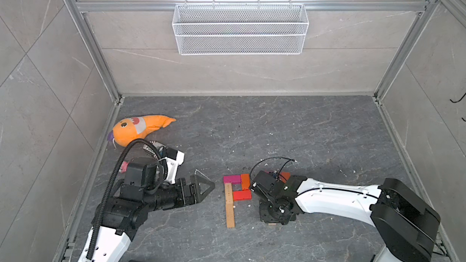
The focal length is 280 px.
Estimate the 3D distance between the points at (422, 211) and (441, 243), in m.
0.55
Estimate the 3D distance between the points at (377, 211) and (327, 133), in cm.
65.5
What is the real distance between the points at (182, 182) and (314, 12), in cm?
74.2
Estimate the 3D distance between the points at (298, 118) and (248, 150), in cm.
26.2
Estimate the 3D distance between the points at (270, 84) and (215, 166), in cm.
45.7
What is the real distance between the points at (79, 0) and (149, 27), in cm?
23.6
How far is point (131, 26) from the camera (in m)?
1.02
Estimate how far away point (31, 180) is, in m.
0.77
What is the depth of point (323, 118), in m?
1.15
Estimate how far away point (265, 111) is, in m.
1.17
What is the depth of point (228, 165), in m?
1.01
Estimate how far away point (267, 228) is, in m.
0.86
